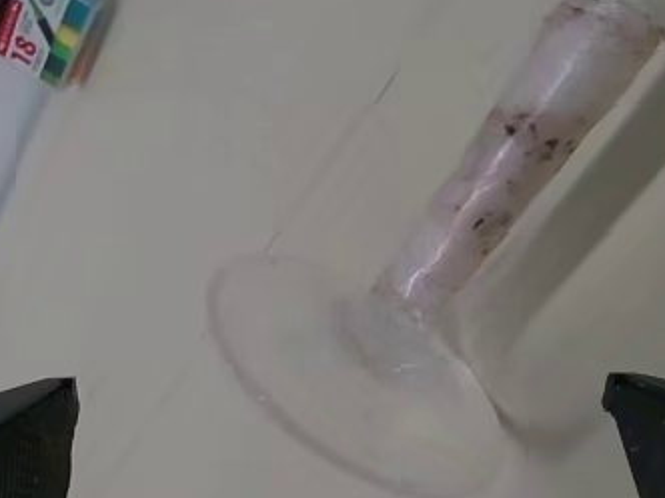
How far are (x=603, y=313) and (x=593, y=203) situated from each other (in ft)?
0.08

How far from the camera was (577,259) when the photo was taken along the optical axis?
16.9 centimetres

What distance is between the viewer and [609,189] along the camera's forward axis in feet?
0.55

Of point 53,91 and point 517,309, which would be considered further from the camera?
point 53,91

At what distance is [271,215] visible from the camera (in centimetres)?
28.8

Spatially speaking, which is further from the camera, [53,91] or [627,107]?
[53,91]

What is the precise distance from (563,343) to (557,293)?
0.01 meters

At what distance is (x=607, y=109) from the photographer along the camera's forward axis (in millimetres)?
151

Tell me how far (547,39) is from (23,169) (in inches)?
23.50

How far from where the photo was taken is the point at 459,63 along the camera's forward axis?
0.22 metres

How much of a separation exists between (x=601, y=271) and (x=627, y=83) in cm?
3.7

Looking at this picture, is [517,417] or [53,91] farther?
[53,91]

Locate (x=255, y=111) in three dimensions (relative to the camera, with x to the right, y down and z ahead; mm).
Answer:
(-31, -55, 322)

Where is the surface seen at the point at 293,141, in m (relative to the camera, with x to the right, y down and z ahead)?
(-0.014, -0.039, 0.290)

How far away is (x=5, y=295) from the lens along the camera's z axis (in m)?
0.60

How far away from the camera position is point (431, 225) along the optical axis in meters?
0.16

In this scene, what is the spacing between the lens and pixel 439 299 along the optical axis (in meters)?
0.17

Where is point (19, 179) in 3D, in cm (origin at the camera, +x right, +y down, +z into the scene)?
(-27.0, -6.1, 66.8)

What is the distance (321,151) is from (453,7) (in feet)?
0.21

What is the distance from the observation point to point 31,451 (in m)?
0.08

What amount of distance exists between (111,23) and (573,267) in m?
0.45
